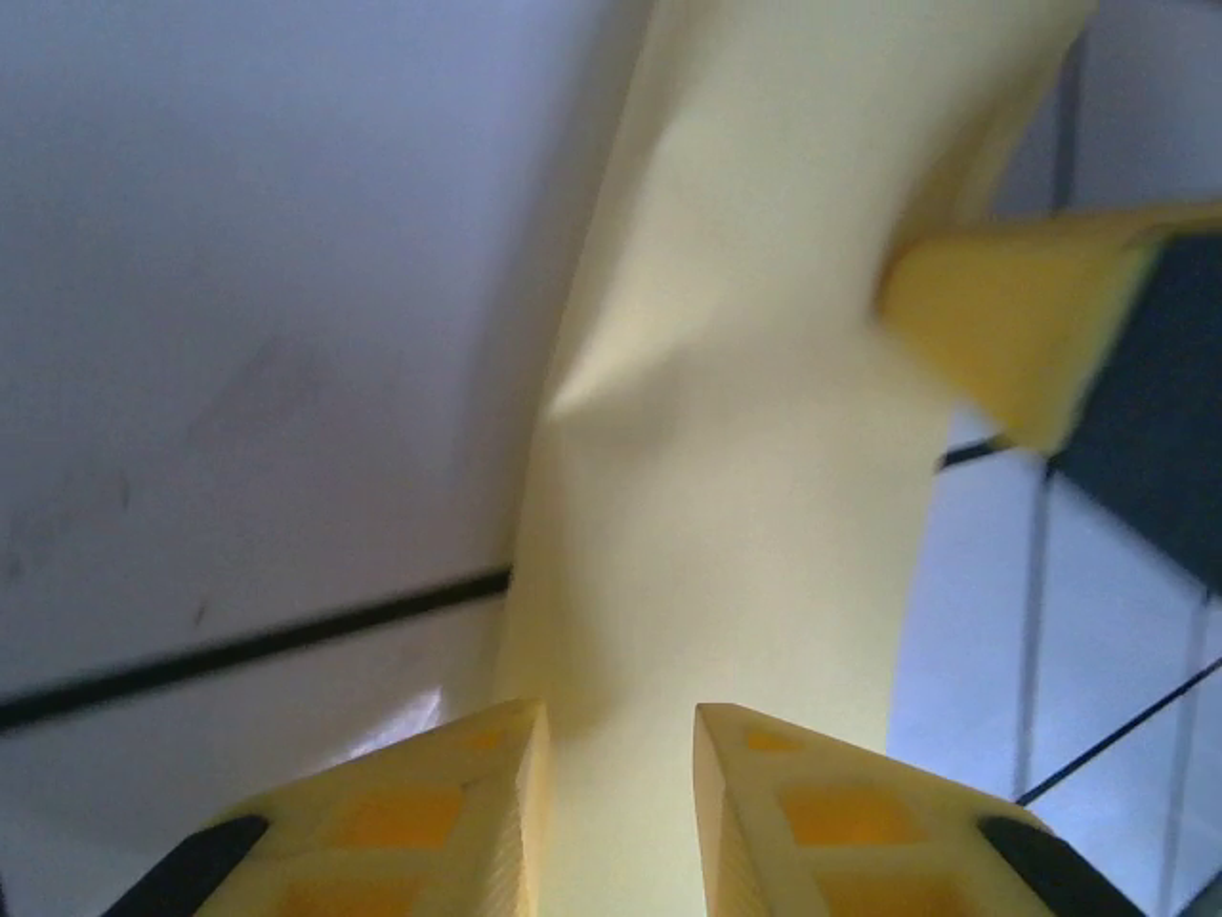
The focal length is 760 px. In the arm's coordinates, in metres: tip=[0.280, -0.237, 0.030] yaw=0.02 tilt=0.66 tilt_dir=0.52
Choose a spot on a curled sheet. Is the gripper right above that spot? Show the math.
Curled sheet: at (736, 449)
Spot straight below the gripper: (536, 675)
Offset right in the image ≈ 0.037 m
Offset up in the image ≈ 0.031 m
Image right, in the arm's axes = (cos(yaw), sin(yaw)) = (cos(0.02), sin(0.02)) = (1.000, 0.020)
Image up, in the arm's axes = (-sin(yaw), cos(yaw)) = (-0.020, 1.000)
Move = offset right × image right + offset up × image up = 0.037 × (1.000, 0.020) + 0.031 × (-0.020, 1.000) = (0.036, 0.032) m
New position = tip + move = (0.280, -0.237) + (0.036, 0.032) = (0.316, -0.205) m
Distance to move = √(0.036² + 0.032²) = 0.048 m
Lined up (within 0.02 m)? 0.048 ≥ 0.02, so no
